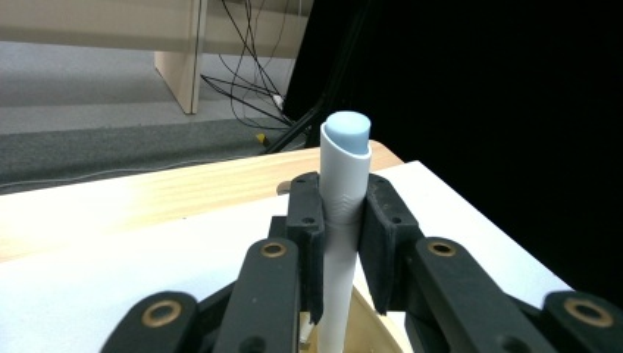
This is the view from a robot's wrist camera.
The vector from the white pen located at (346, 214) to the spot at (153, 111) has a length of 179 centimetres.
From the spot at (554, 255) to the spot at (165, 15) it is 170 centimetres.
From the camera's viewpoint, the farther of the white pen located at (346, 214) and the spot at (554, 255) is the spot at (554, 255).
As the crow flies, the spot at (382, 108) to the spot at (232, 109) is 95 centimetres.
